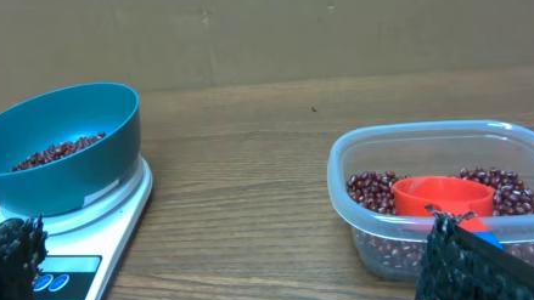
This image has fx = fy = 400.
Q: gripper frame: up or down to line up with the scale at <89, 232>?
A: down
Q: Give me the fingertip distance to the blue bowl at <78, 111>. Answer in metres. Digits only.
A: 0.40
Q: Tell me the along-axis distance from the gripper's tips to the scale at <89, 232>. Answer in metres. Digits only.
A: 0.19
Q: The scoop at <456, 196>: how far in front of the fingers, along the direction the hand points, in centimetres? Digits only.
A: 15
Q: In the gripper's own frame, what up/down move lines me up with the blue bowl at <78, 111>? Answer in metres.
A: down by 0.13
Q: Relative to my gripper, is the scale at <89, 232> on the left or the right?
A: left
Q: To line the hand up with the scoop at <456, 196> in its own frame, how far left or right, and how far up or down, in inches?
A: right by 6, then down by 4
